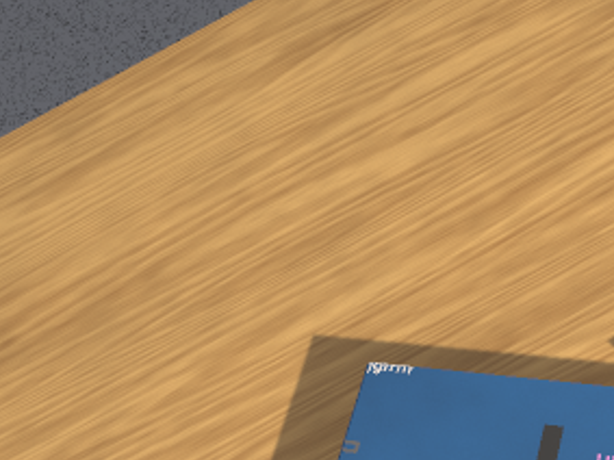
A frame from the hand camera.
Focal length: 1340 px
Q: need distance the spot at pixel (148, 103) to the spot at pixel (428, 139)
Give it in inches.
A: 6.0 in
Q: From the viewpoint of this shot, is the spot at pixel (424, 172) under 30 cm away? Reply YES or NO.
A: NO
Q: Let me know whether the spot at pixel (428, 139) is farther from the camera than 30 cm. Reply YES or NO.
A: YES
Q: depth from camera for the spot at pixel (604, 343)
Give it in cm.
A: 52.6 cm
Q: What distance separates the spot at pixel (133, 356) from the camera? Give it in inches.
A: 22.7 in
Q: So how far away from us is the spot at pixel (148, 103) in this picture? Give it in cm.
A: 68.5 cm
